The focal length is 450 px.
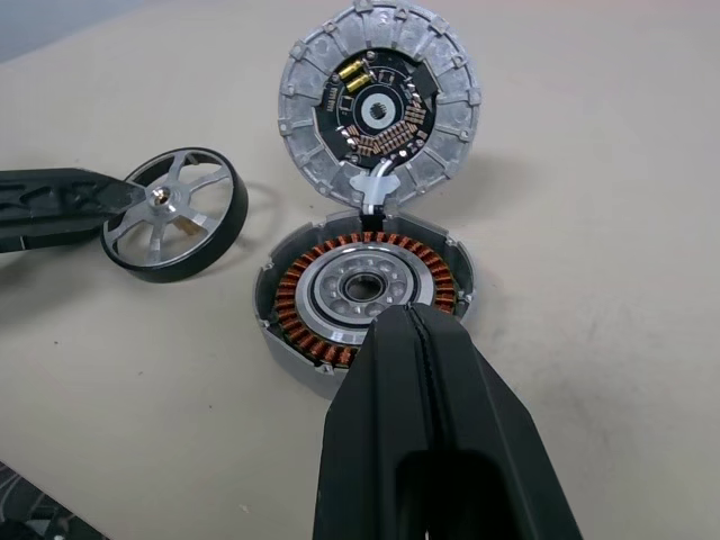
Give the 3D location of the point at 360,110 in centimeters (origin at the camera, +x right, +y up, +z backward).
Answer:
(0.3, 7.6, -21.1)

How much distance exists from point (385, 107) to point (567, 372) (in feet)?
0.469

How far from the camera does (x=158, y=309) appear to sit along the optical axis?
8.94 inches

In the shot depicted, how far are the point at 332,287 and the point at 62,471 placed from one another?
0.131m

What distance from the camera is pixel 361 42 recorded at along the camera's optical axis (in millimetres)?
197

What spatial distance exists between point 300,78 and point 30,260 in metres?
0.196

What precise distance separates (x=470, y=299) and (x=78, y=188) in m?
0.205

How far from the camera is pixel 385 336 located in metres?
0.077

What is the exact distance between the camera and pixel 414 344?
0.247 feet

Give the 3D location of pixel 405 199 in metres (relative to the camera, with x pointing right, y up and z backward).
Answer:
(0.025, 0.035, -0.220)

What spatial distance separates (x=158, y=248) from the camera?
23.4 centimetres

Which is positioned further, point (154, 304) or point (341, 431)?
point (154, 304)

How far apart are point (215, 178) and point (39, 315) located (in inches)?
4.60

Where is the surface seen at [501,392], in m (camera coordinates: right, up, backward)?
(0.023, -0.019, -0.069)

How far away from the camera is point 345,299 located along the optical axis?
7.47 inches

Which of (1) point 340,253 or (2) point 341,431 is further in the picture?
(1) point 340,253

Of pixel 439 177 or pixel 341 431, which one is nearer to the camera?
pixel 341 431

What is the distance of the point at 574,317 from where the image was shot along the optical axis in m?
0.198

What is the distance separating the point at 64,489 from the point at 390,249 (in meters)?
0.165

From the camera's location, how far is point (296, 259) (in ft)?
0.701

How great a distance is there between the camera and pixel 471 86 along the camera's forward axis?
20.3 centimetres
